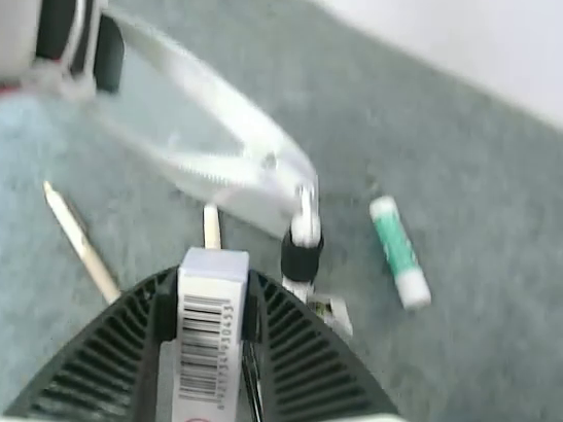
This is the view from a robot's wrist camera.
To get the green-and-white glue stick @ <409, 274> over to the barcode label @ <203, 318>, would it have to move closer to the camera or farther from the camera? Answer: closer
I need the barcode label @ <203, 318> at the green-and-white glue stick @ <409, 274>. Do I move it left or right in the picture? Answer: right
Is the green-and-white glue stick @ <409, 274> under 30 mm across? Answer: Yep.
